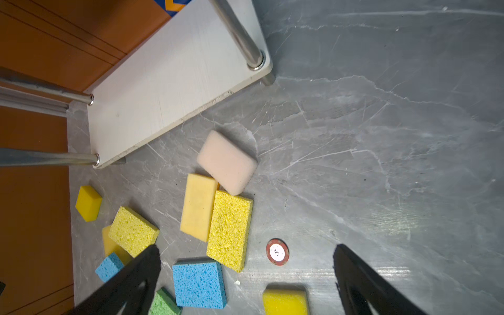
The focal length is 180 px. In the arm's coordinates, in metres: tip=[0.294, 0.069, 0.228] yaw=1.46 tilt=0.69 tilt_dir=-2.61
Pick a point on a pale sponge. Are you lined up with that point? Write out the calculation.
Pale sponge: at (223, 160)
Spot straight below the gripper: (303, 194)
Offset right in the image ≈ -0.140 m
Offset up in the image ≈ 0.054 m
Image right, in the arm's axes = (cos(yaw), sin(yaw)) = (cos(1.46), sin(1.46)) = (0.111, 0.994)
Image up, in the arm's axes = (-sin(yaw), cos(yaw)) = (-0.994, 0.111)
Move = offset right × image right + offset up × image up = -0.140 × (0.111, 0.994) + 0.054 × (-0.994, 0.111) = (-0.069, -0.133) m
Target = tip + move = (0.294, 0.069) + (-0.069, -0.133) = (0.225, -0.064) m
Length of the move = √((-0.069)² + (-0.133)²) = 0.150 m
Lined up (within 0.02 m)? 0.150 ≥ 0.02, so no
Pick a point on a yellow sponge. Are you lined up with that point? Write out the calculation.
Yellow sponge: at (226, 248)
Spot straight below the gripper: (303, 194)
Offset right in the image ≈ -0.138 m
Offset up in the image ≈ -0.101 m
Image right, in the arm's axes = (cos(yaw), sin(yaw)) = (cos(1.46), sin(1.46)) = (0.111, 0.994)
Image up, in the arm's axes = (-sin(yaw), cos(yaw)) = (-0.994, 0.111)
Move = offset right × image right + offset up × image up = -0.138 × (0.111, 0.994) + (-0.101) × (-0.994, 0.111) = (0.085, -0.148) m
Target = tip + move = (0.294, 0.069) + (0.085, -0.148) = (0.379, -0.079) m
Length of the move = √(0.085² + (-0.148)²) = 0.171 m
Lined up (within 0.02 m)? 0.171 ≥ 0.02, so no
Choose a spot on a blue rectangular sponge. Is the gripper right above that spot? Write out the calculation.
Blue rectangular sponge: at (198, 281)
Spot straight below the gripper: (303, 194)
Offset right in the image ≈ -0.202 m
Offset up in the image ≈ -0.171 m
Image right, in the arm's axes = (cos(yaw), sin(yaw)) = (cos(1.46), sin(1.46)) = (0.111, 0.994)
Image up, in the arm's axes = (-sin(yaw), cos(yaw)) = (-0.994, 0.111)
Move = offset right × image right + offset up × image up = -0.202 × (0.111, 0.994) + (-0.171) × (-0.994, 0.111) = (0.148, -0.220) m
Target = tip + move = (0.294, 0.069) + (0.148, -0.220) = (0.442, -0.151) m
Length of the move = √(0.148² + (-0.220)²) = 0.265 m
Lined up (within 0.02 m)? 0.265 ≥ 0.02, so no
